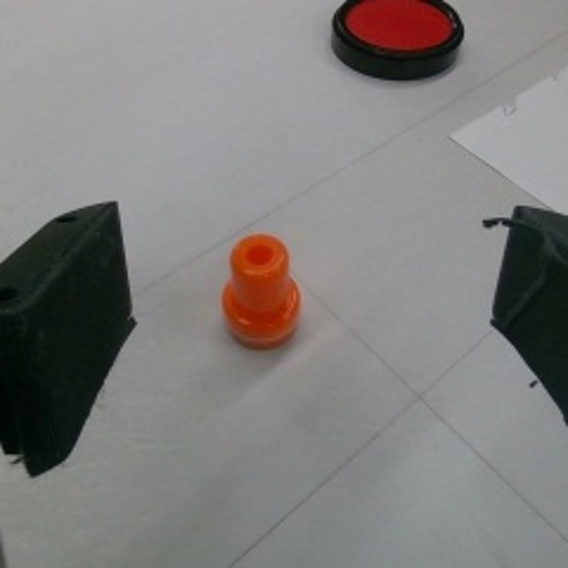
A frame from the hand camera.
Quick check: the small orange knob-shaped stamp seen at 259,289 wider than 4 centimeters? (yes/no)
No.

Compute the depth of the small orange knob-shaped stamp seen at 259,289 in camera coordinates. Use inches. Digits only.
6.1

